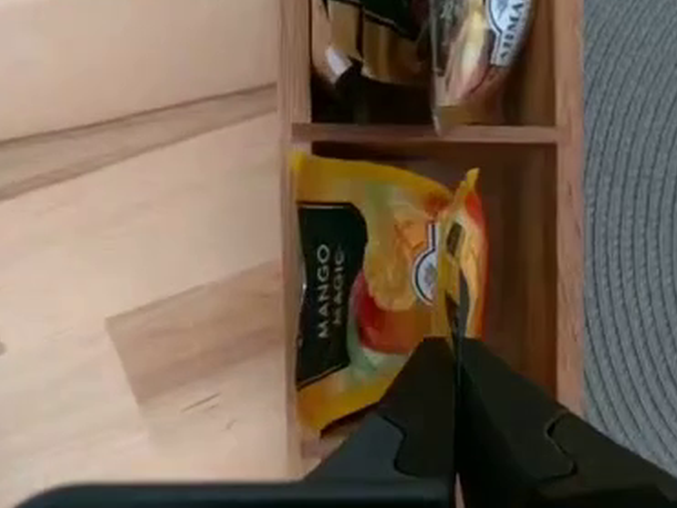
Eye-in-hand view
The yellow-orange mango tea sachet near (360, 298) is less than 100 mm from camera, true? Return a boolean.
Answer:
False
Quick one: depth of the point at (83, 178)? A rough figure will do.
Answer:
186 mm.
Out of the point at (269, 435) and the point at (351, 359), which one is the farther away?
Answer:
The point at (269, 435).
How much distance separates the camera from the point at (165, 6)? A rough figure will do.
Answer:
186 mm.
